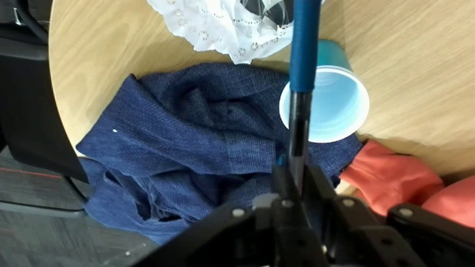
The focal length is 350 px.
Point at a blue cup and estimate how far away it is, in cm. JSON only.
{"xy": [339, 104], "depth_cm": 44.4}
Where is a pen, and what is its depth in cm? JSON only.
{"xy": [304, 42], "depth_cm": 15.2}
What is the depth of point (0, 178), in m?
2.076
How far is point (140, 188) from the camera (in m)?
0.670
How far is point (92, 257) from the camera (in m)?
2.578
